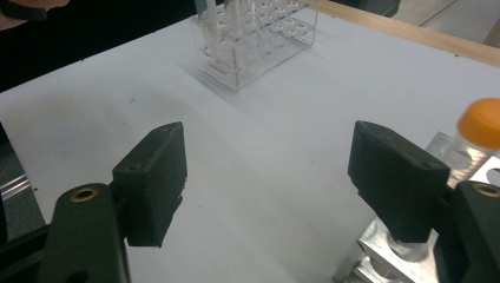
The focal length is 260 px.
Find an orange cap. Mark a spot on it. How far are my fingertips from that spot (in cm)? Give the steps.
Where the fingertips would meet: pixel (269, 161), depth ~ 11.2 cm
Orange cap: pixel (480, 120), depth ~ 10.3 cm
Forward = object depth - fingertip depth = 10.3 - 11.2 = -0.9 cm
Right of the fingertips ~ 8.5 cm
Down from the fingertips ~ -1.7 cm
Total distance = sqrt(forward**2 + right**2 + down**2) = sqrt((-0.9)**2 + 8.5**2 + (-1.7)**2) = 8.7 cm
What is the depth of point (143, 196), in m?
0.070
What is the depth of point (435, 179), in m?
0.070
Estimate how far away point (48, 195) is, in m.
0.239
